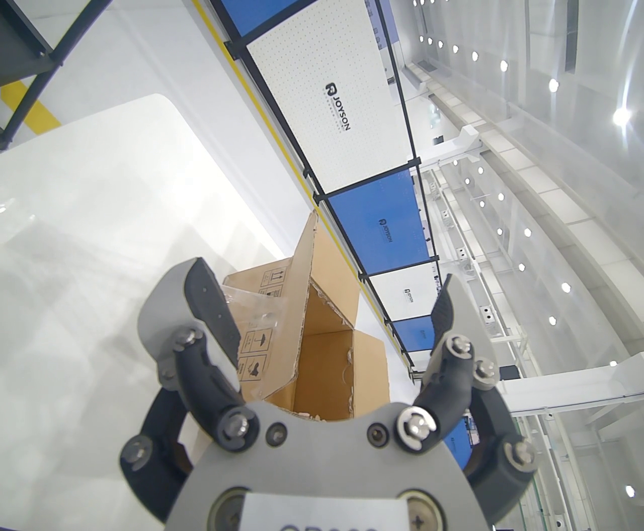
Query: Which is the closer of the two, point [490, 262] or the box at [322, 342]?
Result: The box at [322, 342].
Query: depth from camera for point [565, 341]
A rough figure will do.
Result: 4.7 meters.
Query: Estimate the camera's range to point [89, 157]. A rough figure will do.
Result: 0.3 meters.
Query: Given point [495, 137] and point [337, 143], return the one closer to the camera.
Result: Point [337, 143].
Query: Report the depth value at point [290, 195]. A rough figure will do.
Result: 2.3 meters.
